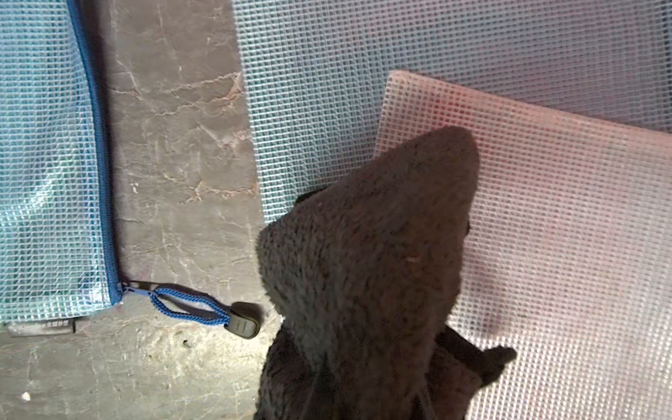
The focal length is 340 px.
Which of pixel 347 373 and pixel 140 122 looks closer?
pixel 347 373

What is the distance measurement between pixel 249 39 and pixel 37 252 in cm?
15.4

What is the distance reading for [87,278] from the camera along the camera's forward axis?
200 mm

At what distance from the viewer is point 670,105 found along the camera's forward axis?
163 mm

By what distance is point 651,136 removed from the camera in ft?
0.545

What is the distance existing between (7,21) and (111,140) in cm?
7.7

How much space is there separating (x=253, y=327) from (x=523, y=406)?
0.154m

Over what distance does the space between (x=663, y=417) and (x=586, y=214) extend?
11.5cm

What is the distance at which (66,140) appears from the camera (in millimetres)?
191

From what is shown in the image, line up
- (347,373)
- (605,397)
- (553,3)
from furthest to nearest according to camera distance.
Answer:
(605,397) > (553,3) > (347,373)

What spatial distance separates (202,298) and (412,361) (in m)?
0.157

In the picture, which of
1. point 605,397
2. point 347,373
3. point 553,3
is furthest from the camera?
point 605,397

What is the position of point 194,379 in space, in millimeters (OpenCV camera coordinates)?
(-76, 85, 205)

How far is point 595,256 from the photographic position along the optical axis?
176mm

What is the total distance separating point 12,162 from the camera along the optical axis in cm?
19.4

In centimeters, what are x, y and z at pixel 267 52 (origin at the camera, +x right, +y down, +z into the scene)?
(-3.5, -7.8, 17.8)

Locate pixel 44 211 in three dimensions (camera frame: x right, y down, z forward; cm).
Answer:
(-15.2, -0.1, 19.7)

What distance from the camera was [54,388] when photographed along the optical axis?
0.693 ft

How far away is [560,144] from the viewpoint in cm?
17.0

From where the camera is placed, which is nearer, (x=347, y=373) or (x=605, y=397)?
(x=347, y=373)

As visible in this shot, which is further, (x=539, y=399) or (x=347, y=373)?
(x=539, y=399)

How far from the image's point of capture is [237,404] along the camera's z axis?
0.671ft

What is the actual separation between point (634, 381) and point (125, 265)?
0.933 feet
